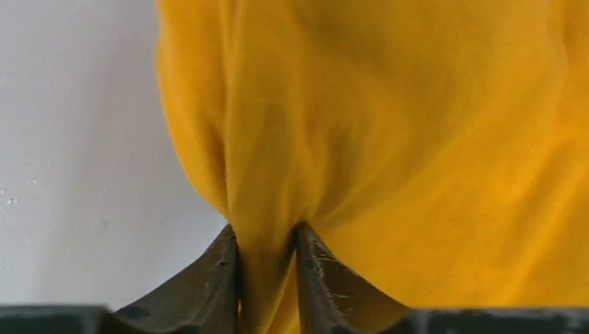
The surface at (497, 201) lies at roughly 215 mm from the camera.
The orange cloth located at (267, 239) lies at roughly 130 mm from the camera.
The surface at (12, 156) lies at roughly 186 mm from the camera.
